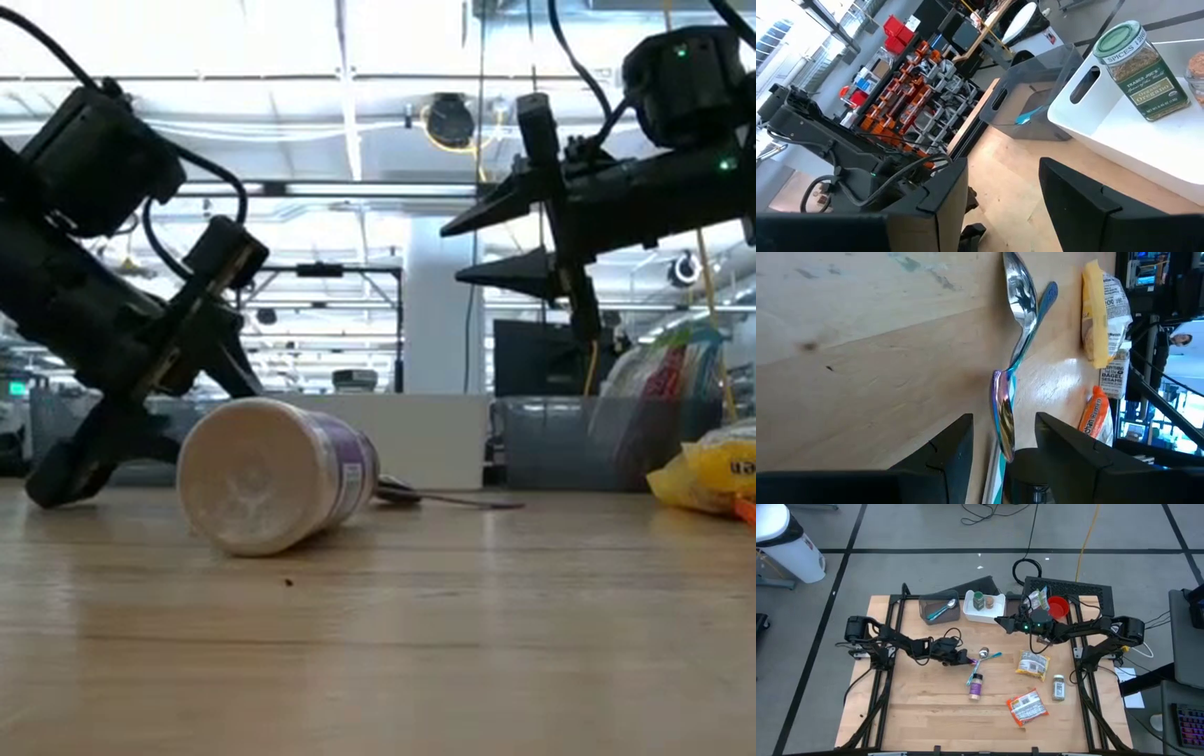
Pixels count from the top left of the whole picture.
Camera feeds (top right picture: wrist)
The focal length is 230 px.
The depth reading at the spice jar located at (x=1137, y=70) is 21.5 cm.
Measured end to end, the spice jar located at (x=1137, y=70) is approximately 11.2 cm.
